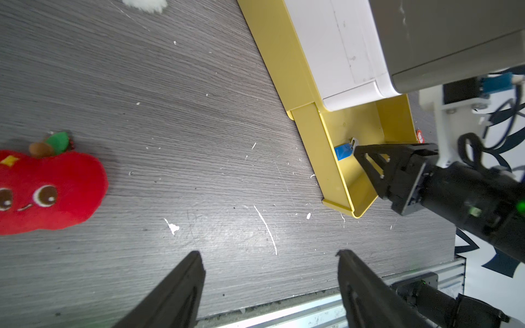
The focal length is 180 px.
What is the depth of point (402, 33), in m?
0.124
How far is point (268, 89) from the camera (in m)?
0.252
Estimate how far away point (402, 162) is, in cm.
20.6
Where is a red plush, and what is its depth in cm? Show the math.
Location: (53, 189)
Edge pixels: (54, 156), (54, 229)
Span in pixels = 229 − 156 = 73 px
Actual span ≈ 5.2 cm
Distance = focal length × actual span / span in pixels = 180 × 5.2 / 73 = 12.8 cm
